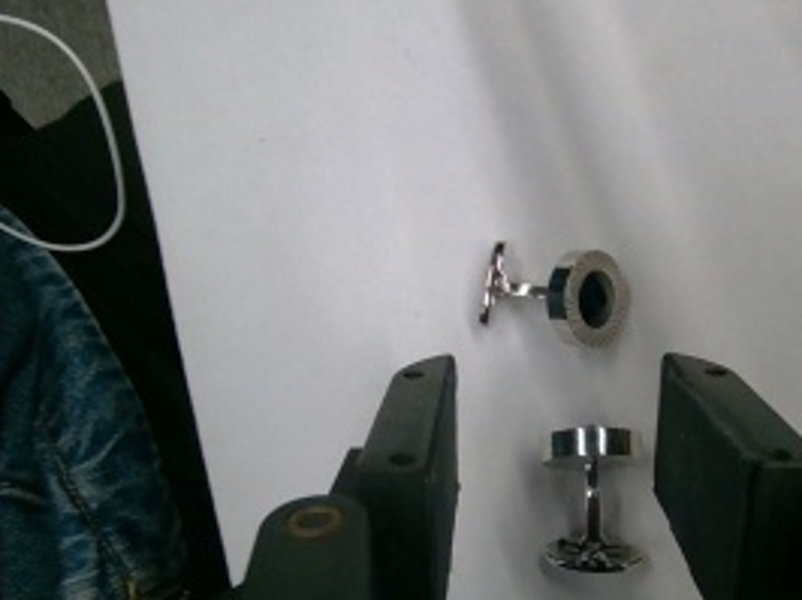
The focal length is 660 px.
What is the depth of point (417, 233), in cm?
13.9
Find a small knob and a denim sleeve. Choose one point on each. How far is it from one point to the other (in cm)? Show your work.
Small knob: at (586, 296), depth ≈ 12.4 cm
Denim sleeve: at (22, 526), depth ≈ 19.2 cm
Gap in the image plane ≈ 16.9 cm
Depth gap = 19.2 - 12.4 = 6.8 cm
Total distance = sqrt(gap in the image plane^2 + depth gap^2) = sqrt(16.9^2 + 6.8^2) = 18.2 cm
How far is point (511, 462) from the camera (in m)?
0.130
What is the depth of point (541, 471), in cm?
12.9
